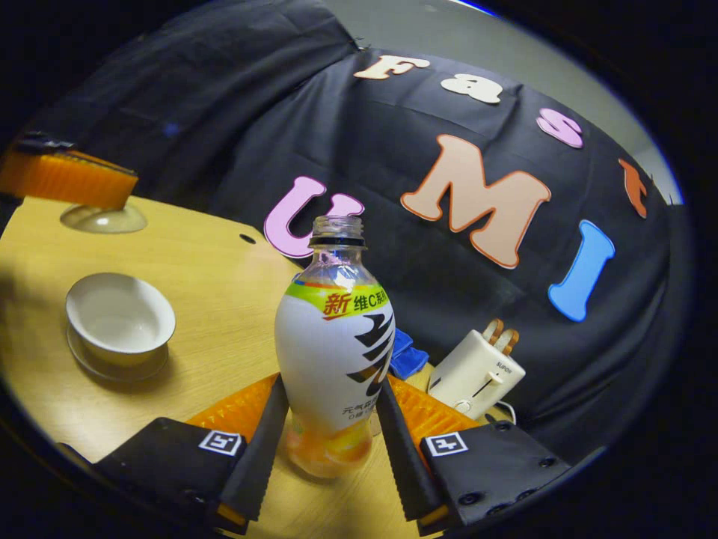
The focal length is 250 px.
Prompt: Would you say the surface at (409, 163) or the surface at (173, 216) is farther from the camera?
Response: the surface at (409, 163)

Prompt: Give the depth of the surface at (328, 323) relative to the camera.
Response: about 3.9 in

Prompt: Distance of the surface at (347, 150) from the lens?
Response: about 33.4 in

